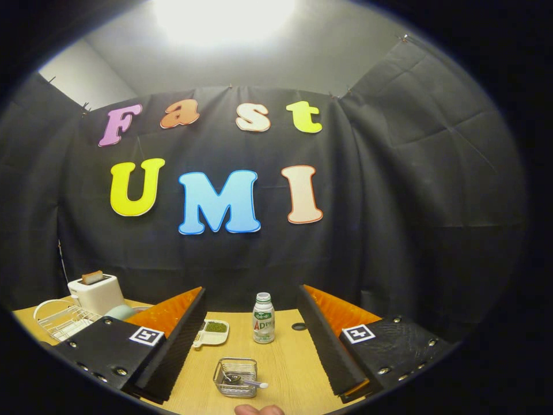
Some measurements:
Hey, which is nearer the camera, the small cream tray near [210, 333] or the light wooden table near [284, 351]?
Of the small cream tray near [210, 333] and the light wooden table near [284, 351], the shallower in depth is the light wooden table.
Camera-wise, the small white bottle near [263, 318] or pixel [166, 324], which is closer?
Of the small white bottle near [263, 318] and pixel [166, 324], the camera is closer to pixel [166, 324].
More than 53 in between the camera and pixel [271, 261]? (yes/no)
no
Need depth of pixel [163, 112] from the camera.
Relative to the camera, pixel [163, 112] sits at a depth of 30.1 in.
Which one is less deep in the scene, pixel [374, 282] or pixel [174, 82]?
Of pixel [374, 282] and pixel [174, 82], the camera is closer to pixel [374, 282].
